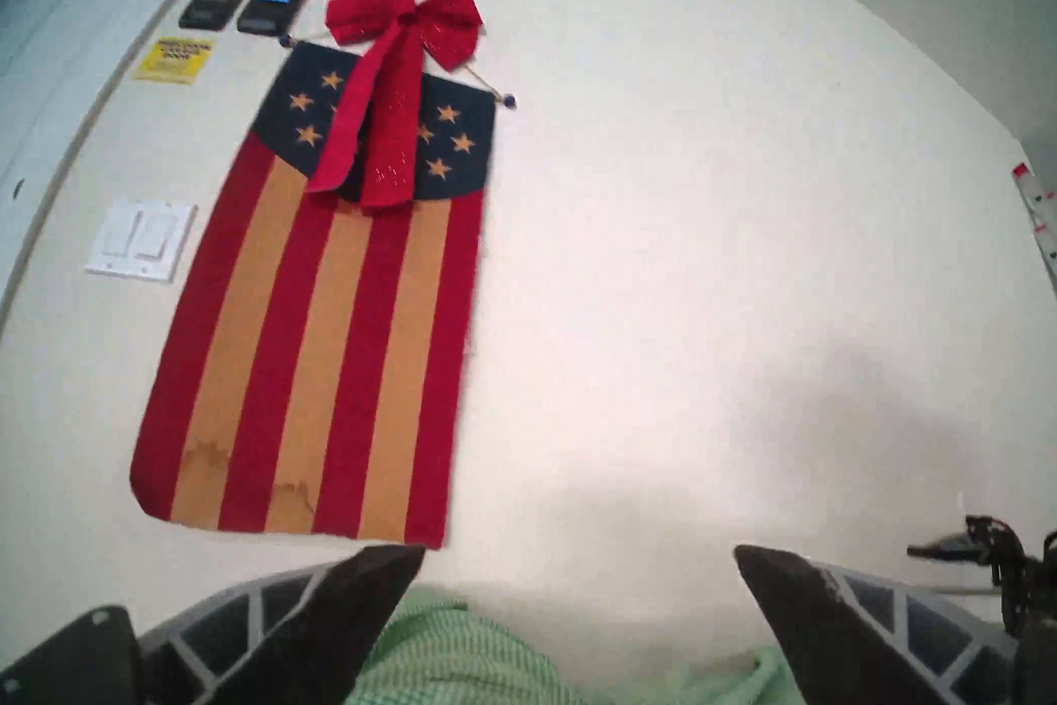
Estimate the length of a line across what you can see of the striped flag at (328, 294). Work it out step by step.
Actual size ≈ 33.9 cm
Opposite edges: (188, 278), (469, 311)
Size in the image = sqrt((469 - 188)^2 + (311 - 278)^2) = 283 px
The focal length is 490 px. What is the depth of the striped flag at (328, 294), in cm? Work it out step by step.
Distance from the camera = focal length * actual size / size in the image = 490 * 33.9 / 283 = 58.7 cm
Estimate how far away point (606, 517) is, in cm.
67.1
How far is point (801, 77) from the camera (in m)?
1.172
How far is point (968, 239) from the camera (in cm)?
136.4
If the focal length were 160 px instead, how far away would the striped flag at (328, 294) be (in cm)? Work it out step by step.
Distance from the camera = focal length * actual size / size in the image = 160 * 33.9 / 283 = 19.2 cm
